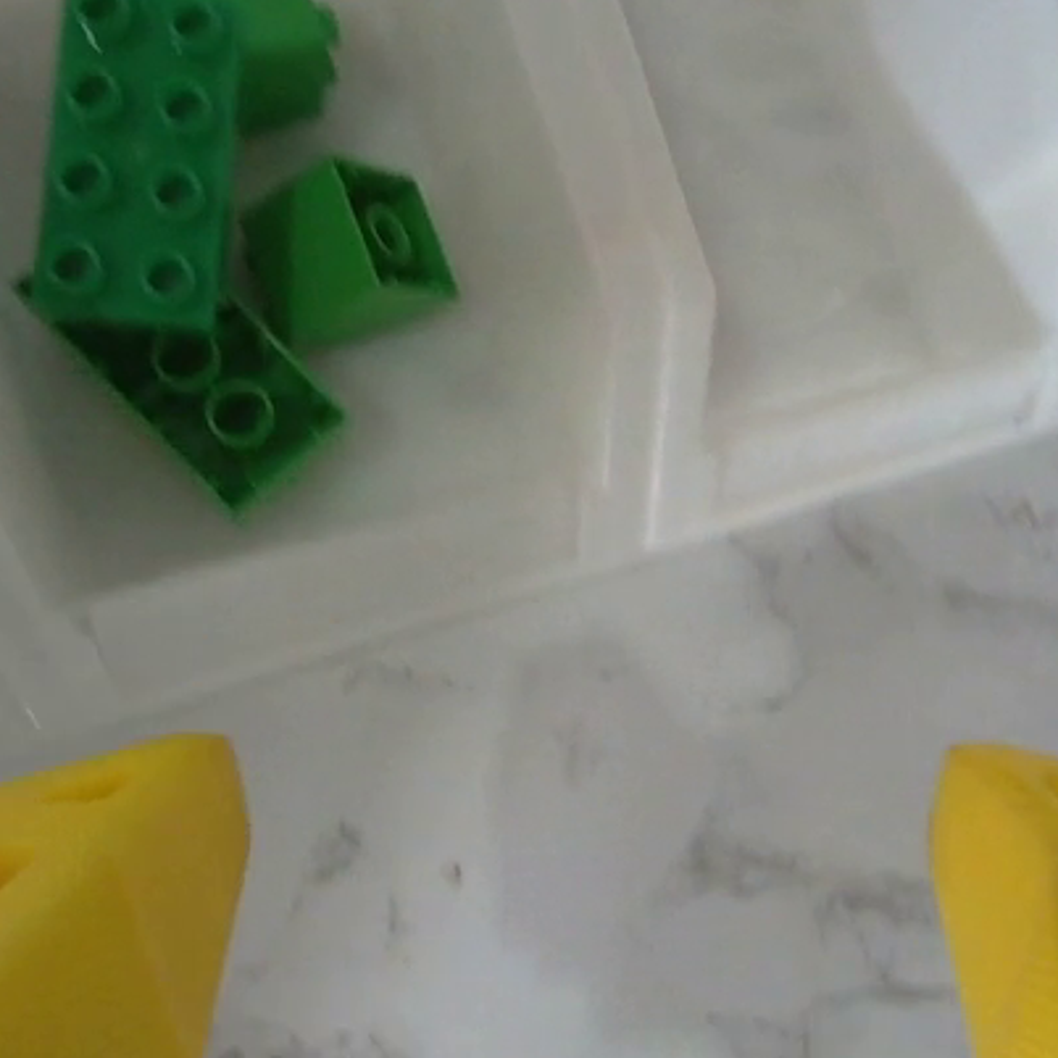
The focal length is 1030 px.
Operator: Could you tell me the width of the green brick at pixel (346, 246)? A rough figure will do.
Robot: Best guess: 42 mm.
